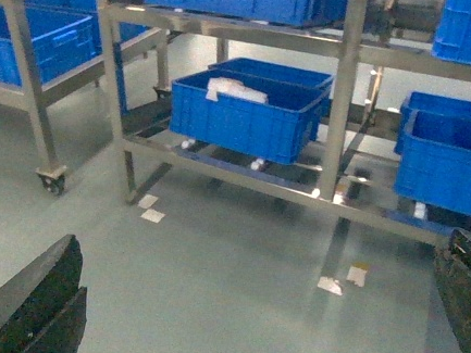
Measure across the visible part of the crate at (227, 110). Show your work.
Real span ≈ 43.3 cm
Edge pixels: (171, 99), (312, 129)
Span in the image = √((312 − 171)² + (129 − 99)²) = 144 px
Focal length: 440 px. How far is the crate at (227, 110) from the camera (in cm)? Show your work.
Depth = focal length × real span / span in the image = 440 × 43.3 / 144 = 132.3 cm
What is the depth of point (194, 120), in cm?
133.8
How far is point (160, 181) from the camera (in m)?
1.623
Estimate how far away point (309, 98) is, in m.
1.466
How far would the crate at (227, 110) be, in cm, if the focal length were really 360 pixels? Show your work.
Depth = focal length × real span / span in the image = 360 × 43.3 / 144 = 108.2 cm
